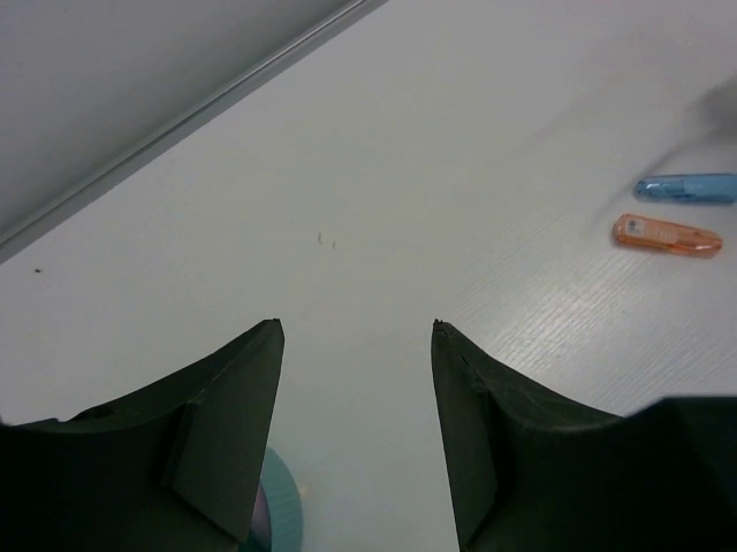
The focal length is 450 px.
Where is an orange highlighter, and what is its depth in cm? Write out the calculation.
Location: (633, 230)
Edge pixels: (665, 250), (670, 222)
Size in the image = sqrt((670 - 665)**2 + (250 - 222)**2) = 28 px
Physical size ~ 2.6 cm
Depth = focal length * physical size / size in the image = 450 * 2.6 / 28 = 41.8 cm
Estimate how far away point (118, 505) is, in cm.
5.9
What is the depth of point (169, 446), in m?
0.070
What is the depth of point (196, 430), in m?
0.080
